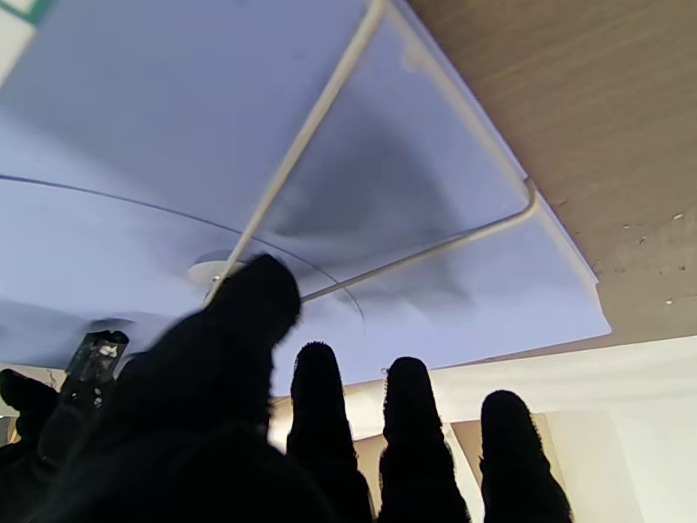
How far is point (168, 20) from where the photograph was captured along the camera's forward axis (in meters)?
0.072

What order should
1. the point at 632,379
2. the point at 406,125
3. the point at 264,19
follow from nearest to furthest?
the point at 264,19 < the point at 406,125 < the point at 632,379

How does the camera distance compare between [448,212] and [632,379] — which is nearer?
[448,212]

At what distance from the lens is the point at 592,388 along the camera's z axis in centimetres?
37.7

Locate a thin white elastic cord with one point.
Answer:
[300, 149]

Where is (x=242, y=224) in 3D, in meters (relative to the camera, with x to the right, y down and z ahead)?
(-0.032, -0.011, 0.122)

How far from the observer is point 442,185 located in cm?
11.3

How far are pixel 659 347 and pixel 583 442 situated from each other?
108 mm

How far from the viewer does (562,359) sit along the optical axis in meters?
0.400

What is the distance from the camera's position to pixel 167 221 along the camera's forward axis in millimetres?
121

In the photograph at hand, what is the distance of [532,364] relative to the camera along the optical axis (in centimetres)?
41.4

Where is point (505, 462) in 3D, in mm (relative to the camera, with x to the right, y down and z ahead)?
(45, 57, 116)

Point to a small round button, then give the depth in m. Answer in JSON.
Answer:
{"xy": [209, 270], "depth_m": 0.144}

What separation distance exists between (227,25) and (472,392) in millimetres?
432

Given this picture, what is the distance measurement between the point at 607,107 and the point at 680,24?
23 millimetres

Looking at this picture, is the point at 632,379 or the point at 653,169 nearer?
the point at 653,169

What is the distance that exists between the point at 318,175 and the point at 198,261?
57mm

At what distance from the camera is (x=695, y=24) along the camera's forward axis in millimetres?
82

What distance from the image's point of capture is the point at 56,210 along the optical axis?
11.5 cm
